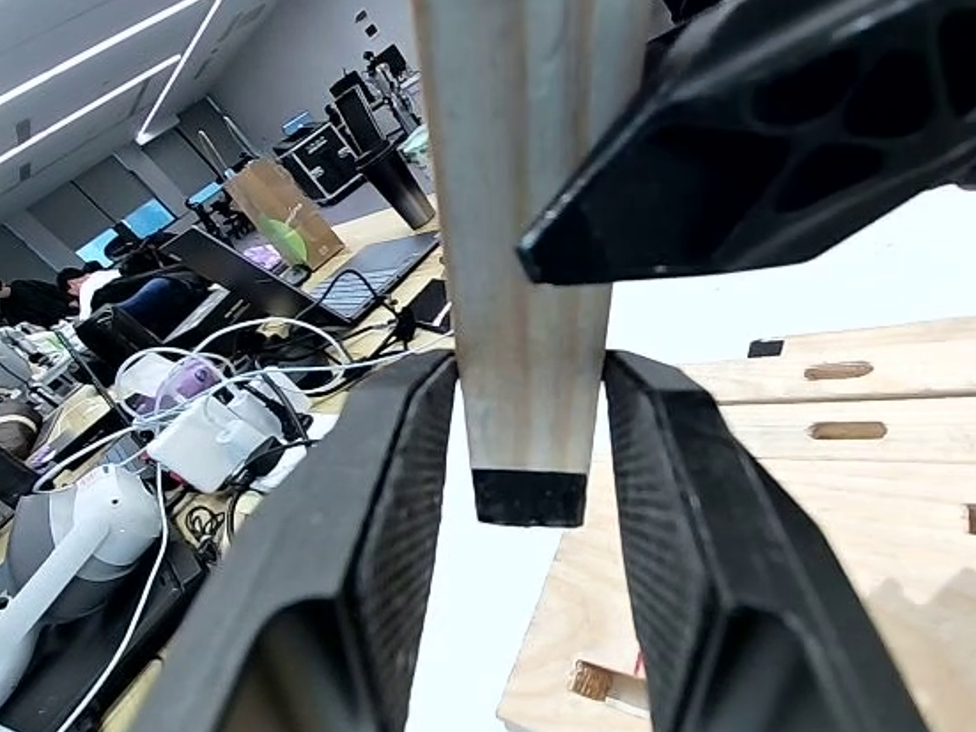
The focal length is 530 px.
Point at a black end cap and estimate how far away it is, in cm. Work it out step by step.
Location: (512, 498)
Edges: (474, 496), (584, 500)
Span in pixels = √((584 - 474)² + (500 - 496)²) = 110 px
Actual span ≈ 2.5 cm
Depth = focal length × actual span / span in pixels = 530 × 2.5 / 110 = 12.0 cm
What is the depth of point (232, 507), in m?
0.536
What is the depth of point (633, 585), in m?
0.082
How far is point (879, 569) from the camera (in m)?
0.195
